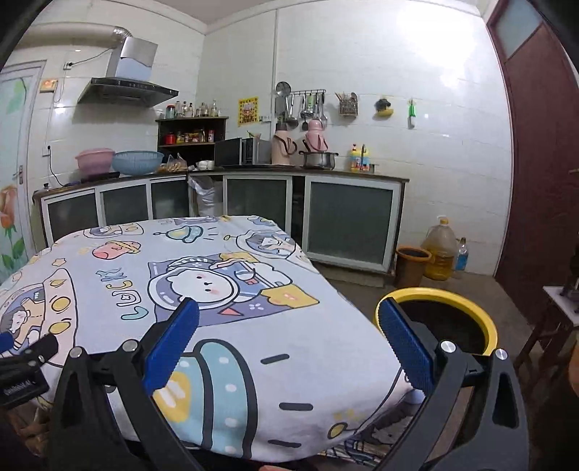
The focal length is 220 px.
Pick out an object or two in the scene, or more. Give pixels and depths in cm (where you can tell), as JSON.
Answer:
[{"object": "dark red door", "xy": [538, 145]}, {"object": "cloth", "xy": [253, 325], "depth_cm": 26.7}, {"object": "oil jug", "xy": [439, 254], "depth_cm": 147.3}, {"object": "brown bucket", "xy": [413, 263], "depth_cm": 129.1}]

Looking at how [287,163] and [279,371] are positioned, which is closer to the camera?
[279,371]

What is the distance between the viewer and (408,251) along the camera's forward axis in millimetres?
1494

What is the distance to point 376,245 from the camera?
4.448 ft

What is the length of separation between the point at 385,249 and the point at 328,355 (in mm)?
1253

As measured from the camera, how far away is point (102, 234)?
0.58 metres

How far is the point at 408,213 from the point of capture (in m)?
1.71

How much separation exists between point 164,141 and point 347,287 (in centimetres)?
235.1

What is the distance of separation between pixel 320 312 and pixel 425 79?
6.960ft

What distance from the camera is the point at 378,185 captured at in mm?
1249

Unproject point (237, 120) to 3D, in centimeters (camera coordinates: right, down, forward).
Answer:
(-57.2, -125.4, 214.6)

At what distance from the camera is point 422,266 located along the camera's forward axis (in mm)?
1296

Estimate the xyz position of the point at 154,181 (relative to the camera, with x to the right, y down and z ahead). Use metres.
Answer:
(-1.118, -0.446, 1.555)

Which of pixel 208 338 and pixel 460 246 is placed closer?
pixel 208 338

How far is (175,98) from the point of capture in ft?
6.66

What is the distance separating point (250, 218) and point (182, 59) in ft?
8.63

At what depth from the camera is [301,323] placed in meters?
0.28

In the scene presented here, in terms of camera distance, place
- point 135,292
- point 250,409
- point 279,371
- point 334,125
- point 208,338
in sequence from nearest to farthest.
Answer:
point 250,409 < point 279,371 < point 208,338 < point 135,292 < point 334,125
